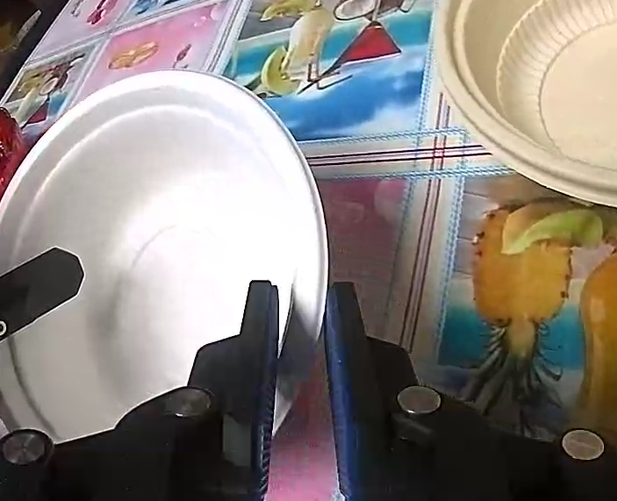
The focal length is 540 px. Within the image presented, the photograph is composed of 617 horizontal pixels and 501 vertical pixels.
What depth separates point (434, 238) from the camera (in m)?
0.19

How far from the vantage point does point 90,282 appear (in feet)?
0.62

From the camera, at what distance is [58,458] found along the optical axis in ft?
0.24

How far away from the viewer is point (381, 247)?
194 millimetres

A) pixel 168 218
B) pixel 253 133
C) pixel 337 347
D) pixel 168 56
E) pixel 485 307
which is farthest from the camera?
pixel 168 56

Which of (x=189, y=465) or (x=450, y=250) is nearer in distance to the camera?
(x=189, y=465)

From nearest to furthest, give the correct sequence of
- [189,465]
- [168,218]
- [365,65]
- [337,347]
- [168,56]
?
[189,465], [337,347], [168,218], [365,65], [168,56]

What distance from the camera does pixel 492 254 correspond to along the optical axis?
173 mm

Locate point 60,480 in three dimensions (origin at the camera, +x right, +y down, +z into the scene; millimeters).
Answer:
(-37, 37, 71)

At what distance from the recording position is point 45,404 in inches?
6.33

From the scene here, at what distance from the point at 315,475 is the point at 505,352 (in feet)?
0.23

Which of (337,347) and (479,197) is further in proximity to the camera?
(479,197)

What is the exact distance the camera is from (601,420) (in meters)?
0.13

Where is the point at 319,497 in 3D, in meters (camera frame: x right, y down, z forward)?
(0.004, 0.079, 0.159)

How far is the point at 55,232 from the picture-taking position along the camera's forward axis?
0.18m

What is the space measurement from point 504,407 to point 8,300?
154 millimetres

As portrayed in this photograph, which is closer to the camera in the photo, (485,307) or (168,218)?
(485,307)

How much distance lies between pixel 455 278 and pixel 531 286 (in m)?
0.03

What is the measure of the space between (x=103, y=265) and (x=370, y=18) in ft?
0.59

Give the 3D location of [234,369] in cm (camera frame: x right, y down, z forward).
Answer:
(-1.3, 2.2, 9.6)

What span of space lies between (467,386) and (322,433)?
4.8 cm

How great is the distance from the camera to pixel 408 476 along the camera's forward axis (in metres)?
0.07

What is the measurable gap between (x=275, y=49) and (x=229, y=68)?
0.100 ft
